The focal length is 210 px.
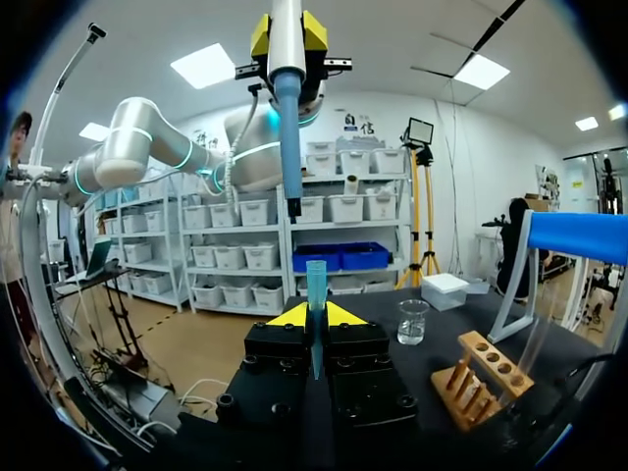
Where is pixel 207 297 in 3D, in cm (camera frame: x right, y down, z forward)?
(-116.3, 71.9, 187.3)

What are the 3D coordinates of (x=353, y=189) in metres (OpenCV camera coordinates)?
(0.291, -0.325, 1.665)

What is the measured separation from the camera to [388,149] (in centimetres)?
170.9

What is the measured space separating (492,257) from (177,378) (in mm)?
3639

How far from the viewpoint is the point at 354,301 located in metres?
0.619

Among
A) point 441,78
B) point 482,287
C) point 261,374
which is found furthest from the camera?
point 441,78

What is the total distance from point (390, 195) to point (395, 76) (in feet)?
4.987

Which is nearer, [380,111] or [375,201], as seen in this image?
[375,201]

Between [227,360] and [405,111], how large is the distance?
3243mm

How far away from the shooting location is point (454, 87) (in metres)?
1.744

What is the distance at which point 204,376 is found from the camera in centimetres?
100.2

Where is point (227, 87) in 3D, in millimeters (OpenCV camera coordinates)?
(-1087, -1690, 1872)

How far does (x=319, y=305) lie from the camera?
0.118 metres

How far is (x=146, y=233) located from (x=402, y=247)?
3072 millimetres

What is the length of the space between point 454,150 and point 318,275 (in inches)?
115.97

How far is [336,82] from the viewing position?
2.032 metres

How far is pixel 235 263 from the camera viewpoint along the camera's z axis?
74.25 inches

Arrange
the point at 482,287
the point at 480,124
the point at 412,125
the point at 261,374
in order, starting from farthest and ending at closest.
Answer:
1. the point at 480,124
2. the point at 412,125
3. the point at 482,287
4. the point at 261,374

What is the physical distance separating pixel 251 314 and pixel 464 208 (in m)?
2.919

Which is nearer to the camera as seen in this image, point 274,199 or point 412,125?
point 412,125

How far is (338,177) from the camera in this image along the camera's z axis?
1.760 metres

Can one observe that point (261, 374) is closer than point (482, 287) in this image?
Yes

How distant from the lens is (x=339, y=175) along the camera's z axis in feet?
5.746
